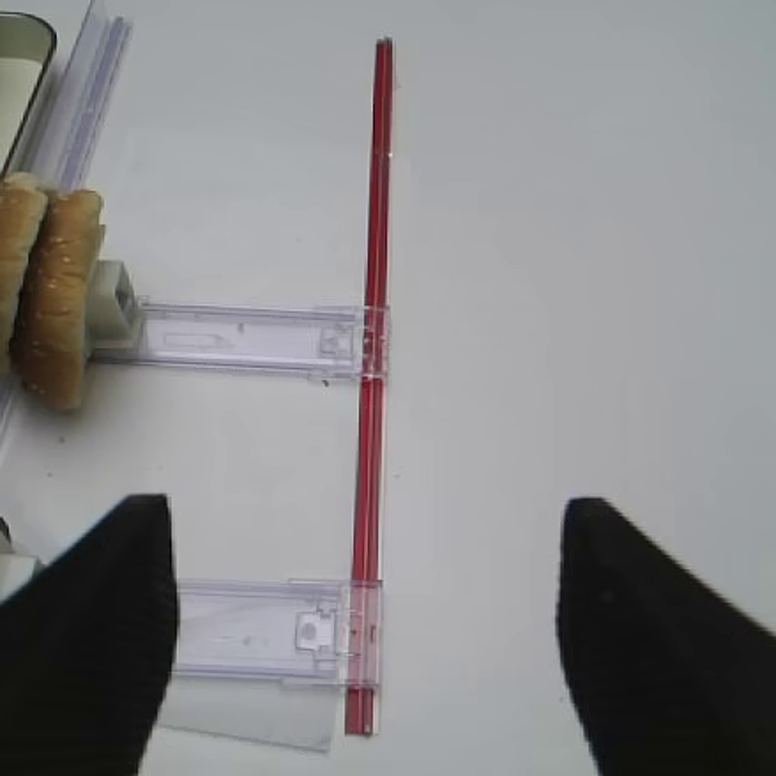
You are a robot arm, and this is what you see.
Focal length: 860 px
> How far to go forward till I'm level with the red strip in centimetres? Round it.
23
